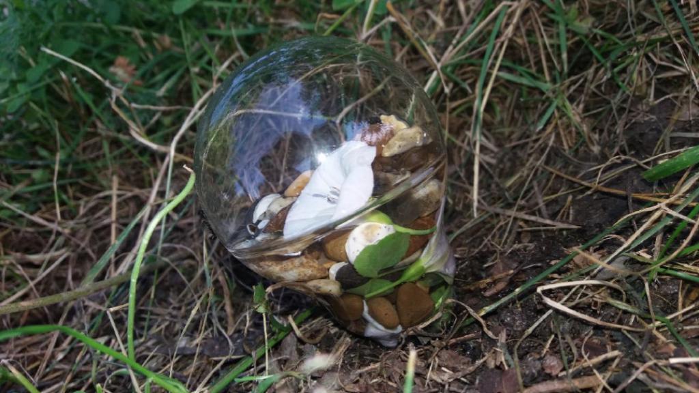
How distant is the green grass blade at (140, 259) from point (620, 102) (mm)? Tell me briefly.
roughly 201 mm
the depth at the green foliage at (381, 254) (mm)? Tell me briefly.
Estimated at 303 mm.
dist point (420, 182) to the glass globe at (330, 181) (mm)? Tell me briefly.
29 mm or so.
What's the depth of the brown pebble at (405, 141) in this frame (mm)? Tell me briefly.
Around 319 mm.
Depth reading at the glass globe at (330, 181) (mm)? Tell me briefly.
The camera is 311 mm from the glass globe at (330, 181).
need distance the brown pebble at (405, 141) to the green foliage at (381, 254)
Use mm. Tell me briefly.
It comes to 41 mm.
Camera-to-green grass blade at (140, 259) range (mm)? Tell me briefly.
Its depth is about 311 mm.
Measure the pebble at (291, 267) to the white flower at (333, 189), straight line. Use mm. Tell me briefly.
~29 mm
